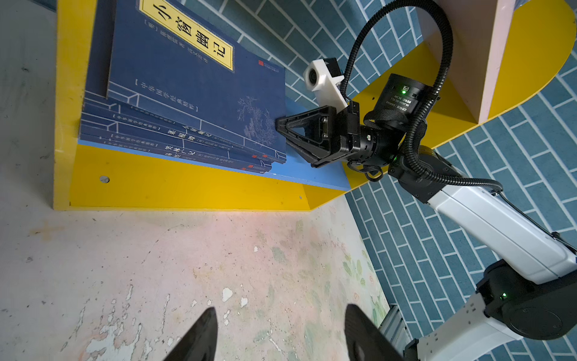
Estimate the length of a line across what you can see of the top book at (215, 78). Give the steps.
Physical size ~ 19.1 cm
Edge pixels: (113, 38), (285, 105)
Size in the image = sqrt((285 - 113)**2 + (105 - 38)**2) = 185 px
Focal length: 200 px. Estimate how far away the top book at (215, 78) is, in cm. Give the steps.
Distance from the camera = focal length * physical size / size in the image = 200 * 19.1 / 185 = 20.6 cm
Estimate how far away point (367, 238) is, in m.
0.854
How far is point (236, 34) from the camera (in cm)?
45.2
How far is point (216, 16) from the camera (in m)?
0.410
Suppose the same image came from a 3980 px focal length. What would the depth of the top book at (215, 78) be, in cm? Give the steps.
Distance from the camera = focal length * physical size / size in the image = 3980 * 19.1 / 185 = 410.9 cm
